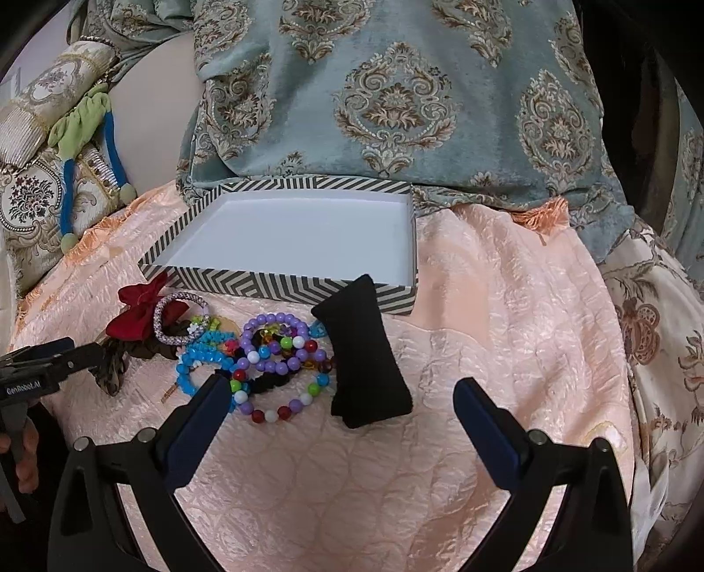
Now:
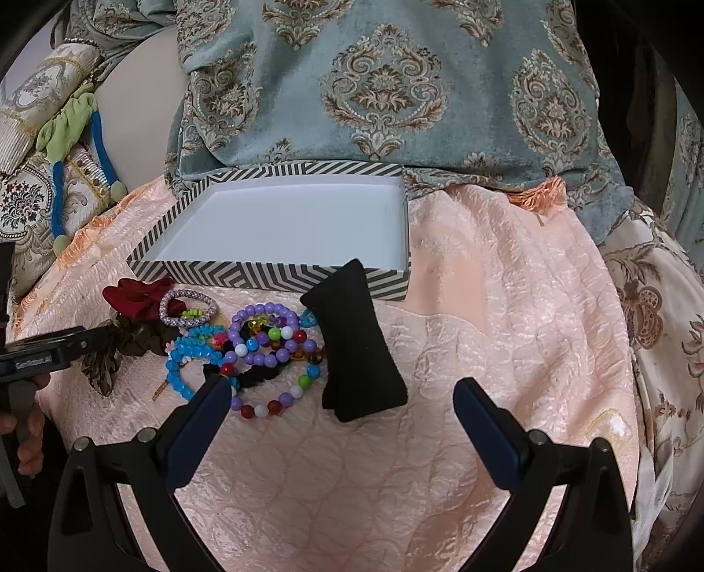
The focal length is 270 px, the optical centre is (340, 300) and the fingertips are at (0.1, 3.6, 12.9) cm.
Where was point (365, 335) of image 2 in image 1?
[374, 346]
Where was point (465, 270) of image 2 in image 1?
[469, 287]
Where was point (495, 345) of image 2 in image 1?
[496, 360]
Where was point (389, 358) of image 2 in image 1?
[396, 369]
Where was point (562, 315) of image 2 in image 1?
[561, 332]
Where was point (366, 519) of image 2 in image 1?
[371, 522]
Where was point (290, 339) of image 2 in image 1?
[301, 349]
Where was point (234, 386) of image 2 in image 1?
[245, 391]
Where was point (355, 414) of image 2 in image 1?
[362, 421]
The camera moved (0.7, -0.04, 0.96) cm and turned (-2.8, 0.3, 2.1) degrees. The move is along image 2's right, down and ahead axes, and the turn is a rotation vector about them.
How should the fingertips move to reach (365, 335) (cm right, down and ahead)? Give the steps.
Match in image 1: (374, 346)
Lens distortion: small
With the camera's turn undone = (374, 346) rotated by (2.8, -0.3, -2.1) degrees = (374, 331)
Parallax in x = 374 - 365 = 9 px, too small to triangulate
Depth by eye ≈ 16.3 cm
Right of the camera = (x - centre x) * depth / focal length = (365 - 340) * 16.3 / 270 = 1.5 cm
Down from the camera = (y - centre y) * depth / focal length = (335 - 300) * 16.3 / 270 = 2.1 cm
From the fingertips = (right, down, depth) - fingertips = (1.5, 2.1, 16.3) - (0.1, 3.6, 12.9) = (1.4, -1.5, 3.4) cm
Between the fingers? no
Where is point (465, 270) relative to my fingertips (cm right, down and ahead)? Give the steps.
Match in image 1: (469, 287)
Lens distortion: small
With the camera's turn undone = (469, 287) rotated by (2.8, -0.3, -2.1) degrees = (467, 269)
Parallax in x = 467 - 465 = 2 px, too small to triangulate
Depth by eye ≈ 24.1 cm
Right of the camera ≈ 12.1 cm
Down from the camera ≈ -2.9 cm
From the fingertips = (right, down, depth) - fingertips = (12.1, -2.9, 24.1) - (0.1, 3.6, 12.9) = (12.0, -6.5, 11.2) cm
Between the fingers? no
